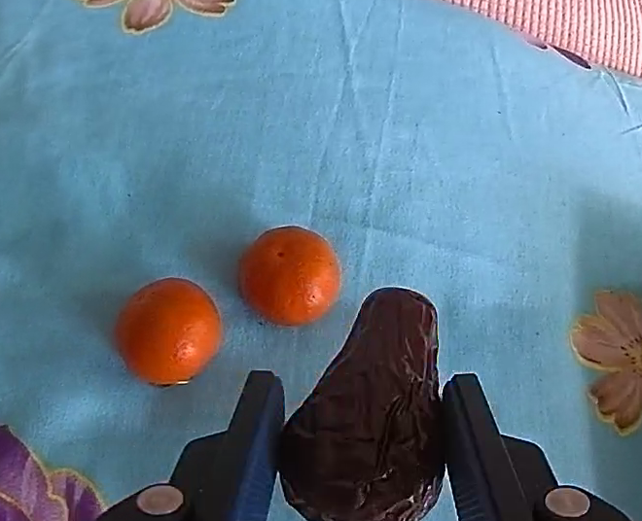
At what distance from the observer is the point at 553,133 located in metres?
0.306

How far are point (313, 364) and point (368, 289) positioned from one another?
39 millimetres

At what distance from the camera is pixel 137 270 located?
0.703ft

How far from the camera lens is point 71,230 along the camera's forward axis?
0.705 ft

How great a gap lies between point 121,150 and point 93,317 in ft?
0.247

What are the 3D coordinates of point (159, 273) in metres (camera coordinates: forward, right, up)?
(0.216, -0.060, -0.005)

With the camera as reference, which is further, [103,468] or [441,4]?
[441,4]

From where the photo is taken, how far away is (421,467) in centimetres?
10.5

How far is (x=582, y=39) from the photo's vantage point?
403 millimetres

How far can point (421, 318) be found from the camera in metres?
0.127

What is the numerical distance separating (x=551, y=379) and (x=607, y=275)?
0.070m

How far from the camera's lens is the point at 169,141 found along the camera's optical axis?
0.803 feet

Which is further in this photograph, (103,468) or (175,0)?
(175,0)

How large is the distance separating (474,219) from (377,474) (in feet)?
0.595

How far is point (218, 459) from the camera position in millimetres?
88

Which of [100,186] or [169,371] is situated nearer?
[169,371]

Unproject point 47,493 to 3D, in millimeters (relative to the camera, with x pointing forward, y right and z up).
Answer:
(166, -88, -75)

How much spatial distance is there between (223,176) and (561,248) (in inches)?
6.30

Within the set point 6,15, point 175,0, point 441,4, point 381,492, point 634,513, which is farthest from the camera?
point 441,4

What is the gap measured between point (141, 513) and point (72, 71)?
0.761 ft

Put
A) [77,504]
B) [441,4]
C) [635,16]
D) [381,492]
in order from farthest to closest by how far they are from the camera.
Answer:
[635,16]
[441,4]
[77,504]
[381,492]

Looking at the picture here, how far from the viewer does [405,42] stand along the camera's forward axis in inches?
12.22

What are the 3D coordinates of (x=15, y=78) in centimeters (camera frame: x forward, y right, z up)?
(24.0, -14.2, 8.2)
